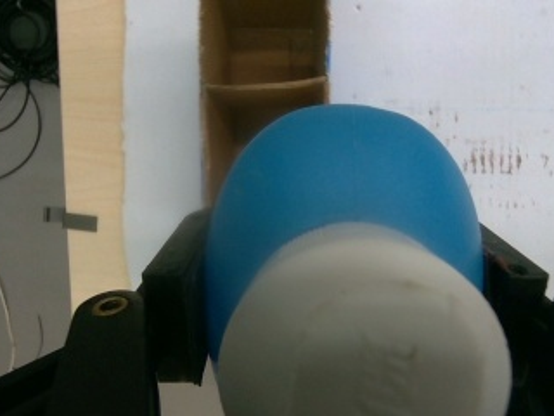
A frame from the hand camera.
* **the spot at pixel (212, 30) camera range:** 0.344 m
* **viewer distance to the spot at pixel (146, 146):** 0.505 m
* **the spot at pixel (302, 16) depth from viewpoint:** 0.430 m
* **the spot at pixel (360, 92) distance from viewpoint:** 0.462 m
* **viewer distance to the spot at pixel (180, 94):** 0.490 m
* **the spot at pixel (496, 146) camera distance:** 0.460 m
